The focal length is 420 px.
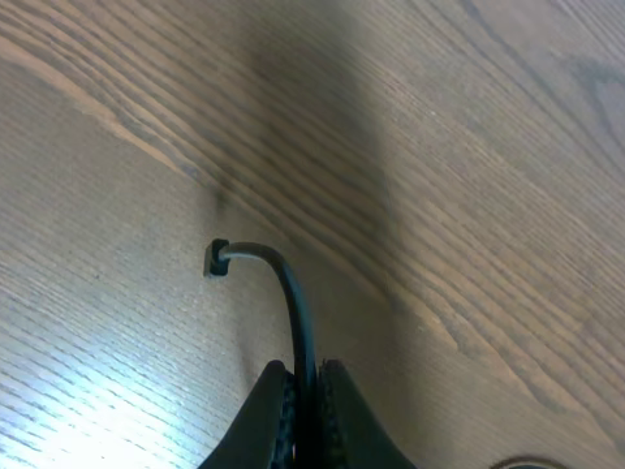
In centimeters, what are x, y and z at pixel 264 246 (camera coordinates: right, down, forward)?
(-2.8, 0.7, 25.3)

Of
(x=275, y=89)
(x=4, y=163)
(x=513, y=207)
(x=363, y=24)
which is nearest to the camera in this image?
(x=4, y=163)

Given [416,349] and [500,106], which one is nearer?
[416,349]

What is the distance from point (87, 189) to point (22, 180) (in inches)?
1.28

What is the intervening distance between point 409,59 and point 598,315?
0.808 feet

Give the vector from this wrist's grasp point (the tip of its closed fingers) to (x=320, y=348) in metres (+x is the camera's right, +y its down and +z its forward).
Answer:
(0.008, 0.037, 0.168)

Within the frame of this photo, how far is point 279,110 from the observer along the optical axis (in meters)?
0.27

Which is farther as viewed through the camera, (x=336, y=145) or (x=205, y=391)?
(x=336, y=145)

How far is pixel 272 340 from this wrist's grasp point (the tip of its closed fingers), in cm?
16.4

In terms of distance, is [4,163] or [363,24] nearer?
[4,163]

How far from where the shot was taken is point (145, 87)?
0.805ft

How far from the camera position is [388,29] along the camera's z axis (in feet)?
0.98

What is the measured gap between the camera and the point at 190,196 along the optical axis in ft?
0.81

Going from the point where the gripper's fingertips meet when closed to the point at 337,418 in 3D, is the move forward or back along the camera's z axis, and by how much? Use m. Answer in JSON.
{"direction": "back", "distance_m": 0.028}

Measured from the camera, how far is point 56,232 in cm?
22.5

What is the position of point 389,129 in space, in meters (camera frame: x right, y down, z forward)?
(0.053, -0.072, 0.292)

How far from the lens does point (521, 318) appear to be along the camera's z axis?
0.31 m

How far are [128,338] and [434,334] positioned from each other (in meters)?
0.19

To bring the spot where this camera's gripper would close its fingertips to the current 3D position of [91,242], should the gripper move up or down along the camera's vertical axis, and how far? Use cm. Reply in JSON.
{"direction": "up", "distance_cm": 2.9}

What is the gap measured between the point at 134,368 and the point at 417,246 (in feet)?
0.63

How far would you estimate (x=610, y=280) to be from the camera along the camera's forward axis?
1.114 feet

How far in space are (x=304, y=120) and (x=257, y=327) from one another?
0.13m

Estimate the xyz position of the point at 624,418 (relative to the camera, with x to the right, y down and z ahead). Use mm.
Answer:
(244, 144, 331)

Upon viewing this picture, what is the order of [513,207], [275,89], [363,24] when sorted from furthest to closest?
[513,207] → [363,24] → [275,89]

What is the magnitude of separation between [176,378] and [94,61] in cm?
18.6

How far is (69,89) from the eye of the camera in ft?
0.76

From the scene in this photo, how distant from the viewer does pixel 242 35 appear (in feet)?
0.87
